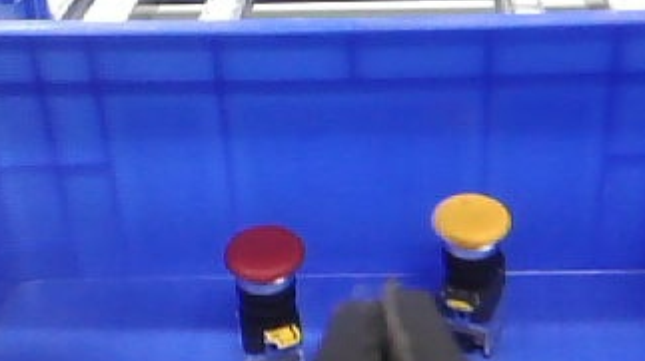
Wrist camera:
If you cut the photo vertically between the yellow button @ x=472, y=220 and the red button @ x=266, y=254, would the red button @ x=266, y=254 be on the left-hand piece? -> yes
To give the red button @ x=266, y=254 more sideways clearance from the yellow button @ x=472, y=220, which way should the red button @ x=266, y=254 be slid in the image, left or right? -> left
